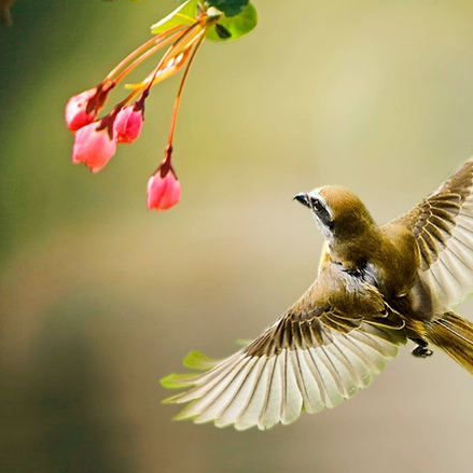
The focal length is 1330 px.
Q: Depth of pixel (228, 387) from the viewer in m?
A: 0.657 m
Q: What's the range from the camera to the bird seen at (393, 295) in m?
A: 0.686 m
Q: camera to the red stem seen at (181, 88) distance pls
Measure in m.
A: 0.574 m
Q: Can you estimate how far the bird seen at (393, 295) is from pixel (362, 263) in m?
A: 0.035 m
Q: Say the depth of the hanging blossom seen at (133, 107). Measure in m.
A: 0.592 m
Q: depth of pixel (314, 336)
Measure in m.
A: 0.682 m
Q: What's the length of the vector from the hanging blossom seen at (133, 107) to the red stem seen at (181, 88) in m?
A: 0.030 m
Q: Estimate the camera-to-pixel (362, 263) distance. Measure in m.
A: 0.661 m
